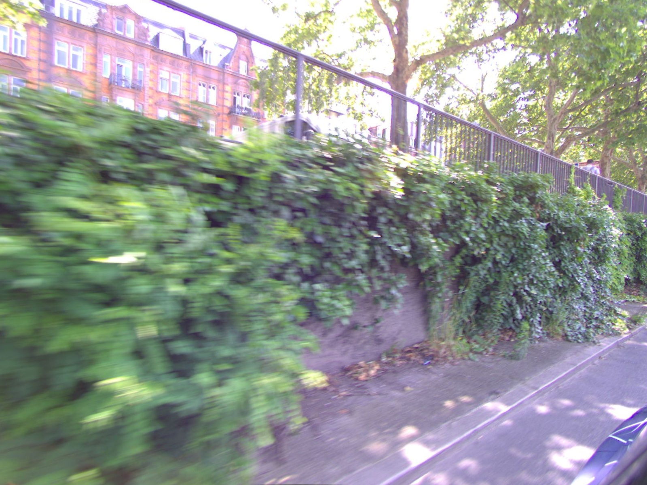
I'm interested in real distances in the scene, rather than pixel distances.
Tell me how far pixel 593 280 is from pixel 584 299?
99 centimetres

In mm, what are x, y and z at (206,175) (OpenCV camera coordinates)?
(-792, -439, 2665)

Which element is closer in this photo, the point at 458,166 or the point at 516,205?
the point at 458,166

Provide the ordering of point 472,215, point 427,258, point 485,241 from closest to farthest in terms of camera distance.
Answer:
point 427,258, point 472,215, point 485,241

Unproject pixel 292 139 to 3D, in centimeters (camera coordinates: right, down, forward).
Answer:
(-28, -87, 349)

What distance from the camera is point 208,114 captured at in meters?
2.28

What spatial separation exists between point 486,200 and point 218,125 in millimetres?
3462

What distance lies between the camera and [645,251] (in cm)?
1161

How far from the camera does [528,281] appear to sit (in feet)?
18.7

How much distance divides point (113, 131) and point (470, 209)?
3.83 m

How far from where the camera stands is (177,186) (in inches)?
89.9

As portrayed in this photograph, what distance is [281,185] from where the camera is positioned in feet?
8.85

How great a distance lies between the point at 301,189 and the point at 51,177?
1.57m

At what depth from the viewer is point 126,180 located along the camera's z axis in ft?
7.43

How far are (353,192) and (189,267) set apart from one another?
55.2 inches

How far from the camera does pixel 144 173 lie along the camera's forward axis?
86.6 inches

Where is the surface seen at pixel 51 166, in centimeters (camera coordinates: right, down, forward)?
(-139, -37, 197)

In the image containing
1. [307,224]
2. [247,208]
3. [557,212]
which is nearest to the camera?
[247,208]

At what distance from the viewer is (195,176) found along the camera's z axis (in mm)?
2690

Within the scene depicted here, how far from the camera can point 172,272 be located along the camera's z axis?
2.39 metres

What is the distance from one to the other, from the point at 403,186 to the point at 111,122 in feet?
8.39

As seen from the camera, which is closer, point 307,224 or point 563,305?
point 307,224
